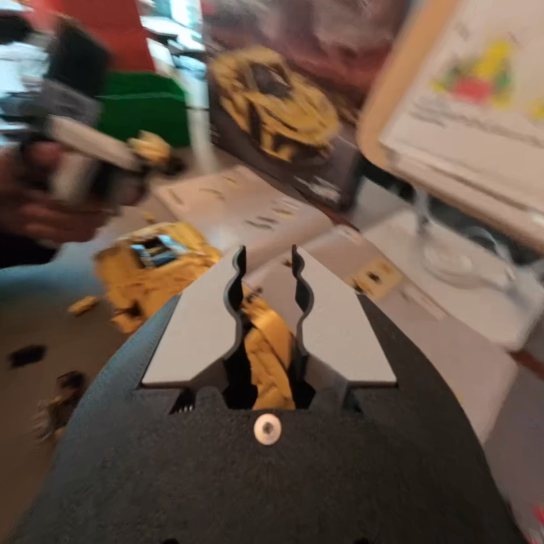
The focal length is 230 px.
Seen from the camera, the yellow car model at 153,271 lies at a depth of 214 millimeters.
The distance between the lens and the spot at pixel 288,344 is 202 millimeters.
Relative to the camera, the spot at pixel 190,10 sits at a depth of 2887 millimeters.
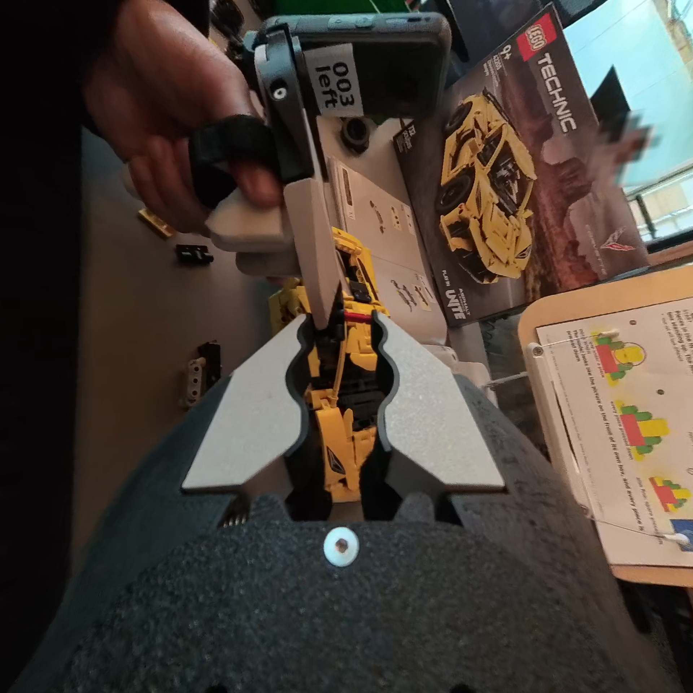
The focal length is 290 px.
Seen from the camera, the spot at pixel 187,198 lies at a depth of 161 millimeters.
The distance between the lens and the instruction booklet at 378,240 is 432 millimeters.
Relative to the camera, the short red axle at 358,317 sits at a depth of 140 millimeters.
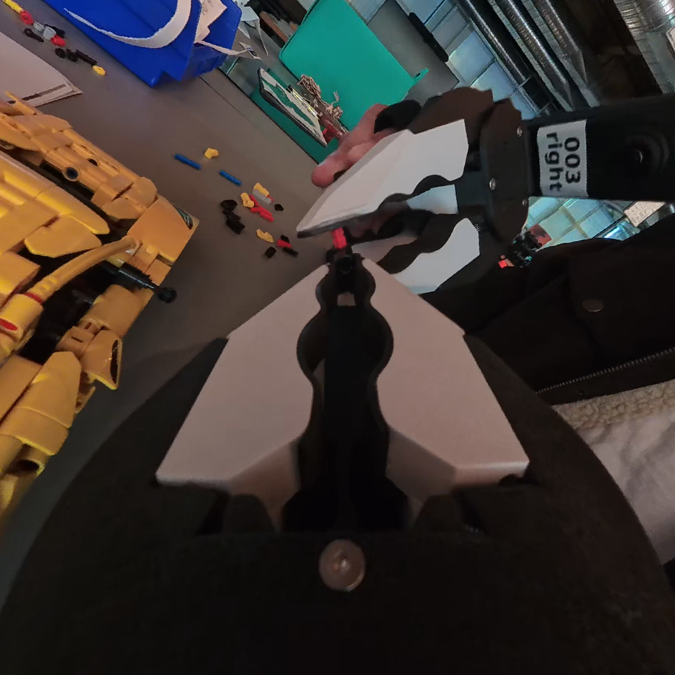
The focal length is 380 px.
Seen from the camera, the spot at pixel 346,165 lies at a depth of 183 millimeters.
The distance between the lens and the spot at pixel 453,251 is 181 millimeters.
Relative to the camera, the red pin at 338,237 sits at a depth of 140 millimeters.
